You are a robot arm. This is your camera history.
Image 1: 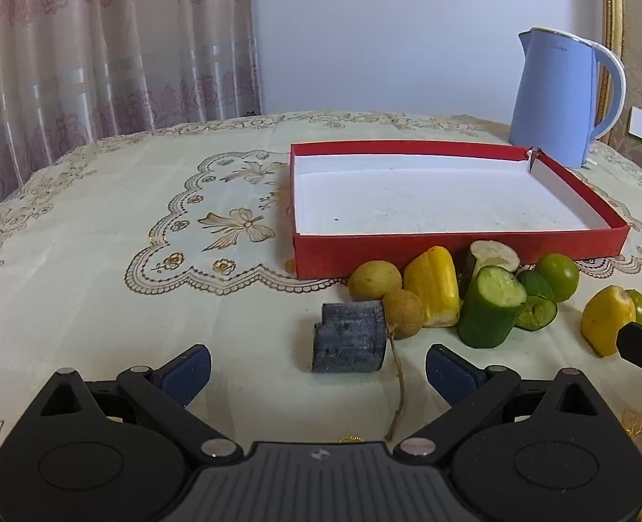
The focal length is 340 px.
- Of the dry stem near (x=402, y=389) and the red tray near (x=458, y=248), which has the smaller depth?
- The dry stem
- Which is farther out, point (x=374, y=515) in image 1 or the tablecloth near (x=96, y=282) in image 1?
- The tablecloth near (x=96, y=282) in image 1
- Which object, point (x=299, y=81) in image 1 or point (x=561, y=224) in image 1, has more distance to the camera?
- Point (x=299, y=81) in image 1
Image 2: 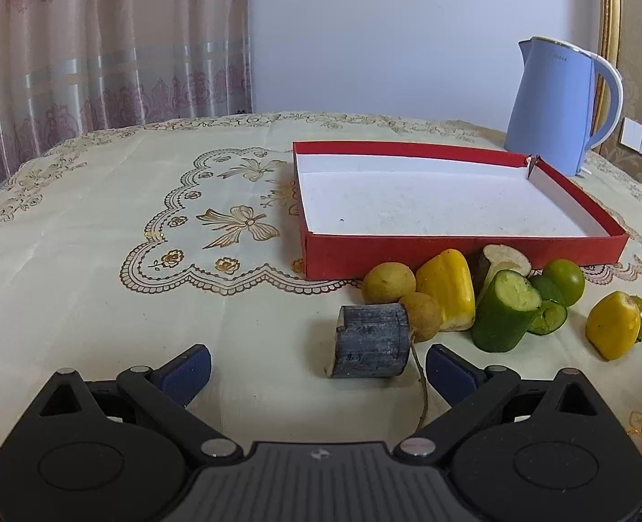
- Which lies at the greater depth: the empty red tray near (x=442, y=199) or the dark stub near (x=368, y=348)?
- The empty red tray
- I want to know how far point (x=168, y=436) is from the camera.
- ~0.063 m
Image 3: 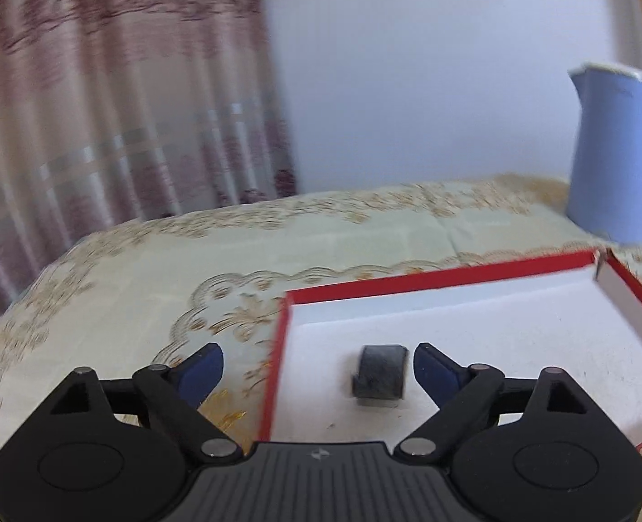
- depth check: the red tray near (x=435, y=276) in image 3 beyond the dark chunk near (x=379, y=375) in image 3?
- Yes
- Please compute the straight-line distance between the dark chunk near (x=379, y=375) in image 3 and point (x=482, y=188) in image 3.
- ~0.430 m
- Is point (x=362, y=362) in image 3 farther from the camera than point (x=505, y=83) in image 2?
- No
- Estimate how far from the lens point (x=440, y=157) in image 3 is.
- ~1.071 m
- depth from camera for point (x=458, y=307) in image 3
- ~0.274 m
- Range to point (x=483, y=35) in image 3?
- ~0.779 m
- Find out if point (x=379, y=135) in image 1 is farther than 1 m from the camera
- No
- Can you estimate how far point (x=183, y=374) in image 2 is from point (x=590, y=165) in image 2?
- ~0.807 m
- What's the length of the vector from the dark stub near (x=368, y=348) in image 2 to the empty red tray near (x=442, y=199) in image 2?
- ~0.224 m
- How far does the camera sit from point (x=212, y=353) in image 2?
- ~0.164 m
